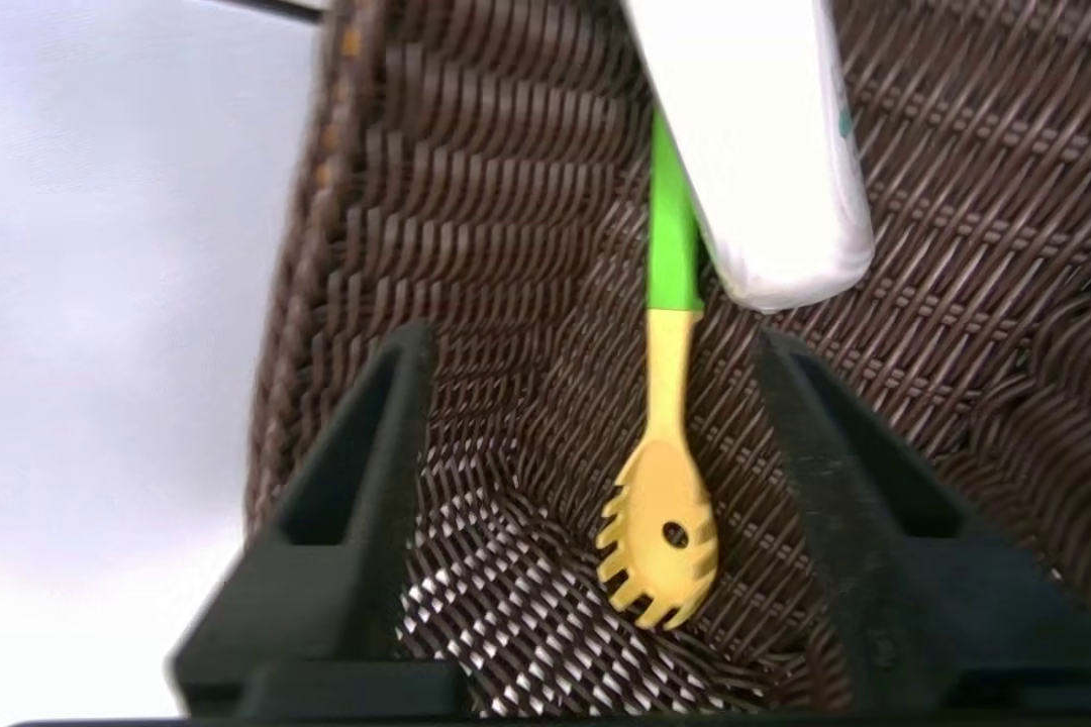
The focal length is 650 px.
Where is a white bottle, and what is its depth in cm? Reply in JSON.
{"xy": [737, 54], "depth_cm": 13.2}
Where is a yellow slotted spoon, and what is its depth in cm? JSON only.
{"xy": [662, 533], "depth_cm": 22.1}
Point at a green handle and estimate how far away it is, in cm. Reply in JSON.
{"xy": [671, 266], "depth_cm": 20.2}
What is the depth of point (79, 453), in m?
0.176
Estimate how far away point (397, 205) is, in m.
0.174
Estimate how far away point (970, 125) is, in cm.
15.8
